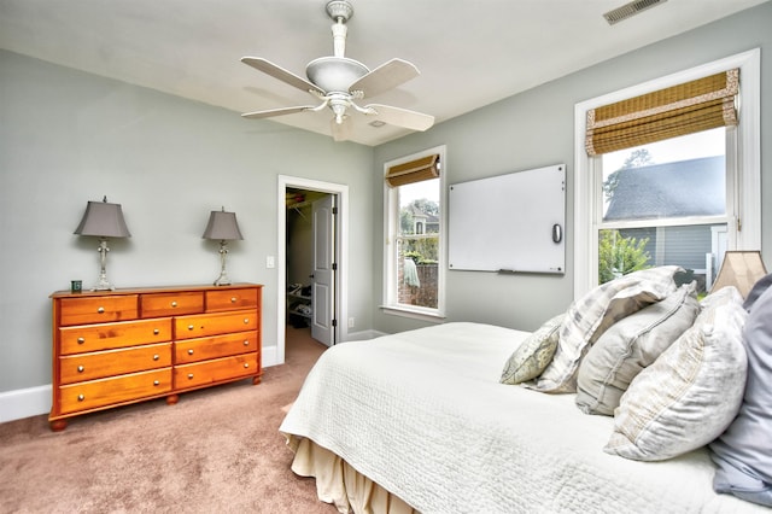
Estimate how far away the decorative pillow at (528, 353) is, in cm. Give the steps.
Edge pixels: (565, 313), (504, 383)
Real size ≈ 36.9 cm
Size in the image = sqrt((565 - 504)^2 + (383 - 313)^2) = 93 px
Focal length ≈ 350 px
Distance from the camera = focal length * real size / size in the image = 350 * 36.9 / 93 = 138.9 cm
